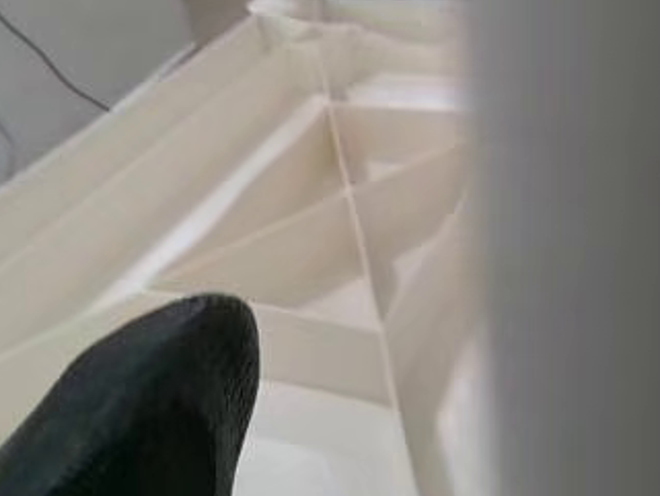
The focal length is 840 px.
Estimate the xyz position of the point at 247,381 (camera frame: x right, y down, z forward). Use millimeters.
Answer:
(-9, 15, 96)

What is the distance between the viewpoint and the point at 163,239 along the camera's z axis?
1.318 ft

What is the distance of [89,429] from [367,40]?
0.478 m

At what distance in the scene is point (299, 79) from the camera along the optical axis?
1.663 ft

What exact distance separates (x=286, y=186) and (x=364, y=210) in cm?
6.8

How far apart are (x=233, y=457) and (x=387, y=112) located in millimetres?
364

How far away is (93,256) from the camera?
1.265 ft

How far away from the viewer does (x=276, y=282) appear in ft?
1.136

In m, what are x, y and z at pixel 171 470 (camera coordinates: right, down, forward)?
(-0.014, 0.020, 0.080)

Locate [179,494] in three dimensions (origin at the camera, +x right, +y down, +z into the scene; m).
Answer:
(-0.013, 0.023, 0.081)

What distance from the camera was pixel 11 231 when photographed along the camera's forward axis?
0.398m

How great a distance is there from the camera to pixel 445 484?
244 mm

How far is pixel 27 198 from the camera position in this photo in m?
0.413

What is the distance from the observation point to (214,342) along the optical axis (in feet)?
0.295

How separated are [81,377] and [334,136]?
365 mm

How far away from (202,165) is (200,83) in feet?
0.304

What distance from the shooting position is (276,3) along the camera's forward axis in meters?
0.568
